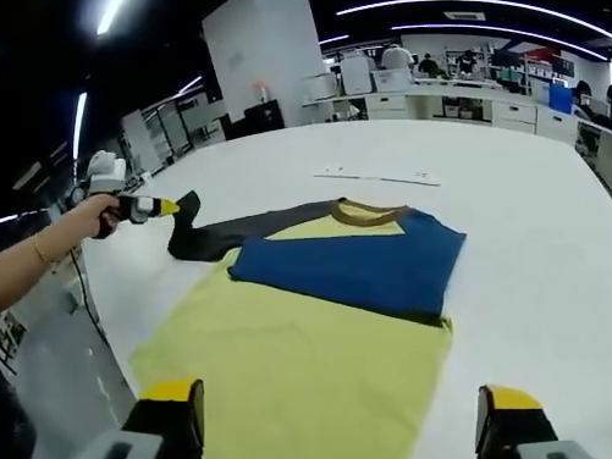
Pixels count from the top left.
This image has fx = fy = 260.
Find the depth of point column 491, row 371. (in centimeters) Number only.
15.9
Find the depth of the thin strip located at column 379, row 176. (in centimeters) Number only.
53.5
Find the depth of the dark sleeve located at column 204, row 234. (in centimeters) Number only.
51.8
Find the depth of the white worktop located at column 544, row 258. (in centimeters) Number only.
23.5
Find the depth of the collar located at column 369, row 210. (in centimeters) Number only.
42.6
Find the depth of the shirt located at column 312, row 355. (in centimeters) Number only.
23.5
